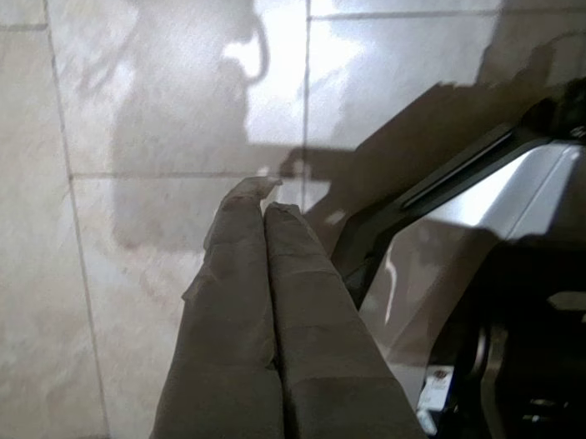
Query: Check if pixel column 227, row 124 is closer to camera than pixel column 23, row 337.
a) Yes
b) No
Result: a
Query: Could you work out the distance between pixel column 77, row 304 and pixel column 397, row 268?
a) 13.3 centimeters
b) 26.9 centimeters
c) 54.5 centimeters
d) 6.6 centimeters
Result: c
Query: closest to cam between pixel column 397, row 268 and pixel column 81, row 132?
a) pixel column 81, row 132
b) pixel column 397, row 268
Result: b
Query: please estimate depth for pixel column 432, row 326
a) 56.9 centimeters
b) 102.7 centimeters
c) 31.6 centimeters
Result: a
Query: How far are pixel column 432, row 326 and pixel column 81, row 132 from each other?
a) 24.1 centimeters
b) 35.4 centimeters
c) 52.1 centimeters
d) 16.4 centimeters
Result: c
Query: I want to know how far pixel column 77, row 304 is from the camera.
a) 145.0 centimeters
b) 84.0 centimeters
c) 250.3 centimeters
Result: b
